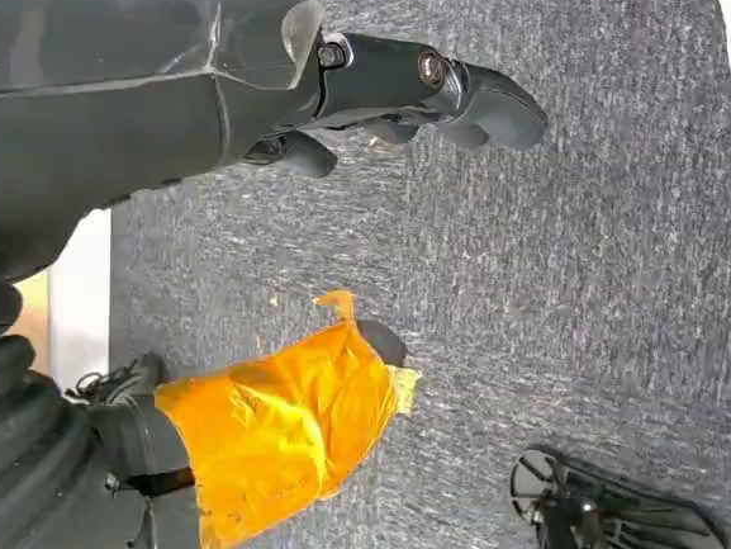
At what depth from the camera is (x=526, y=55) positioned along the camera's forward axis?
61.8cm

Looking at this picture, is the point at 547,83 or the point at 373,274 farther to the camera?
the point at 373,274

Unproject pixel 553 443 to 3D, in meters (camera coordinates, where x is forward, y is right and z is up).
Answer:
(0.639, 0.227, -0.204)

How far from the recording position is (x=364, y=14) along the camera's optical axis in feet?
2.499

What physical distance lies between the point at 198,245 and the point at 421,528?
2.121 ft

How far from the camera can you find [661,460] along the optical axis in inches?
22.07

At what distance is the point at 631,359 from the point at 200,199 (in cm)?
79.5

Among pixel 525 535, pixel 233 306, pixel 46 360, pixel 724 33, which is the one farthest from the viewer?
pixel 46 360

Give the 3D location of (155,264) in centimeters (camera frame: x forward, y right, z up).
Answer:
(116.3, -43.5, 2.1)

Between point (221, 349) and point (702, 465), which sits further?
point (221, 349)

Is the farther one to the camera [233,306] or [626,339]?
[233,306]

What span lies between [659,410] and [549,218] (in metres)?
0.242

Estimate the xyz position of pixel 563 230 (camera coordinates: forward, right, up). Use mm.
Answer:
(607, 227, 51)

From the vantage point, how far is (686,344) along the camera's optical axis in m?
0.535

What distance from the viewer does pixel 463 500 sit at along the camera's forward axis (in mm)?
730

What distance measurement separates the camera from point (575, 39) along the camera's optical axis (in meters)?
0.580

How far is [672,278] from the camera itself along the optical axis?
1.766 ft

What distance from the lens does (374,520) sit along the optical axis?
0.839 m

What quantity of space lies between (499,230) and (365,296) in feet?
0.773

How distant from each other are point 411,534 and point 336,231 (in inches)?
18.28

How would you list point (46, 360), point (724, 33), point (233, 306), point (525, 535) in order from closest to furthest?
point (724, 33) < point (525, 535) < point (233, 306) < point (46, 360)

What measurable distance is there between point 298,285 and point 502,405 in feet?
1.265

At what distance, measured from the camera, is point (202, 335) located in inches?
42.54
